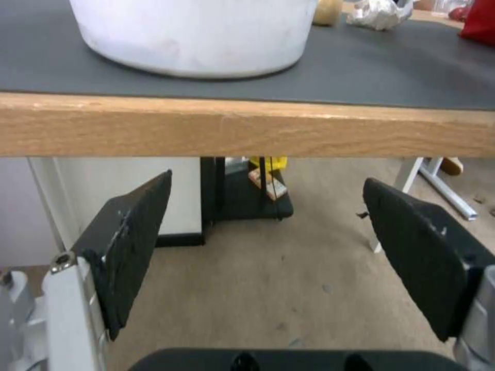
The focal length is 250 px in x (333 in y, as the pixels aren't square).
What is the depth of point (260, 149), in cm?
15.2
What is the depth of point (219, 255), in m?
1.048
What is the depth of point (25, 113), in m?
0.125
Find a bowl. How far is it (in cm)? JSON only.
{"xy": [196, 31], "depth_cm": 14.1}
